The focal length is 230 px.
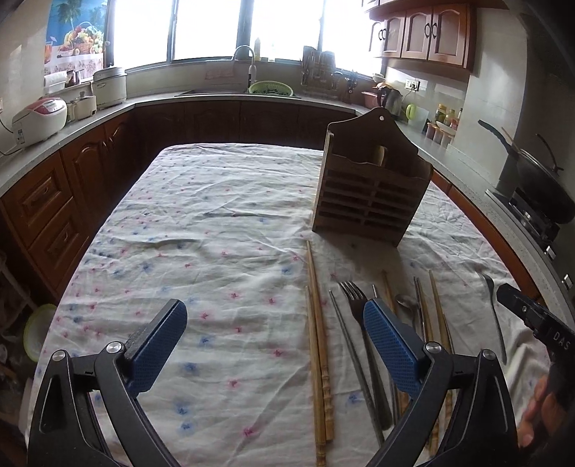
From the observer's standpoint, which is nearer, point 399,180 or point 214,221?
point 399,180

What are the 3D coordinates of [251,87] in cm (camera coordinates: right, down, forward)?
(-23.9, -104.8, 138.3)

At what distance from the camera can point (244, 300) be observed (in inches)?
8.92

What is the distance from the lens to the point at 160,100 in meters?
1.076

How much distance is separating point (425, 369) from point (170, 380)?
0.189m

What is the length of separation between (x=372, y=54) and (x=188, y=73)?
1540 millimetres

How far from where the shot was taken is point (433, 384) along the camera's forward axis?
4.8 centimetres

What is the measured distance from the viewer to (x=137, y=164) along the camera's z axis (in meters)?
1.270

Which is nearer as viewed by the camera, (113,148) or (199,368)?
(199,368)

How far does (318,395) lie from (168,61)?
7.799 feet

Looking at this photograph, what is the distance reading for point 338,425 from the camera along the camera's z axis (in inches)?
5.42

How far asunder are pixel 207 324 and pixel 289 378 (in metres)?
0.092

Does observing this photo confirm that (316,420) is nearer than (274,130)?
Yes

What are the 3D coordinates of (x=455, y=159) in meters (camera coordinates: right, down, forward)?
(0.762, -0.334, 0.786)

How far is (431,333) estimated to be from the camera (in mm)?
214

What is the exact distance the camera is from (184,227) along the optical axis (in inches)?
11.71

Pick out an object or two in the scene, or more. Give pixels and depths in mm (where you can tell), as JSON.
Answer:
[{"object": "slatted wooden utensil holder", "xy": [372, 192], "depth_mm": 285}, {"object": "green basket", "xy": [271, 90]}, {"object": "rice cooker", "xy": [39, 118]}, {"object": "grey counter", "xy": [54, 137]}, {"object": "floral tablecloth", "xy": [210, 252], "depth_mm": 269}, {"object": "dark fork", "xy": [353, 292], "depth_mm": 254}]

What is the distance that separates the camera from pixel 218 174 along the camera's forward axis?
0.430m
